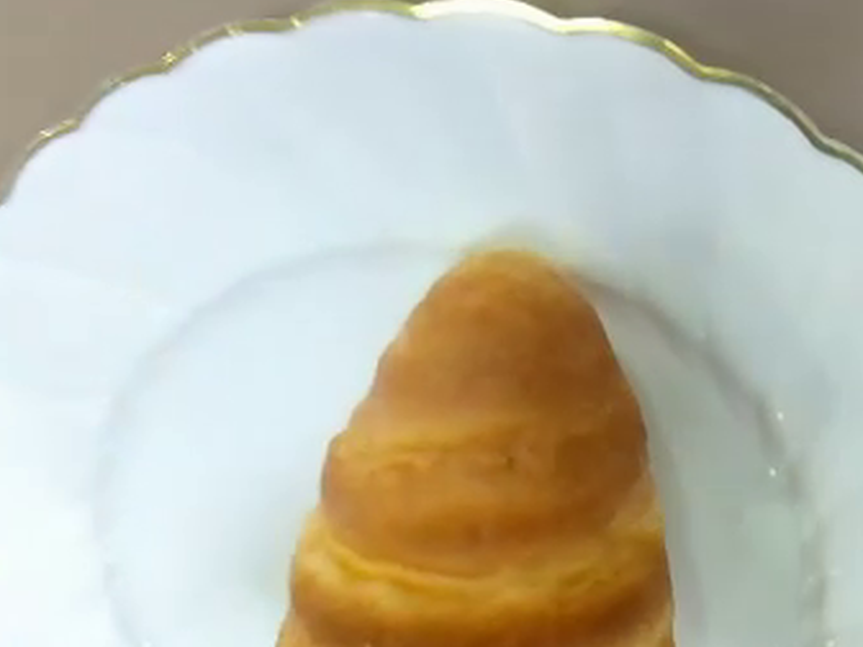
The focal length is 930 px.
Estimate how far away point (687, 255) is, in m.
0.130
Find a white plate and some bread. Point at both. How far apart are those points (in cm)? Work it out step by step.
White plate: at (152, 273), depth ≈ 14.6 cm
Bread: at (481, 578), depth ≈ 12.9 cm
Difference in the image plane ≈ 7.2 cm
Depth difference = 14.6 − 12.9 = 1.7 cm
Straight-line distance = √(difference in the image plane² + depth difference²) = √(7.2² + 1.7²) = 7.4 cm
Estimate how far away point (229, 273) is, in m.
0.146
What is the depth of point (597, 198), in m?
0.128
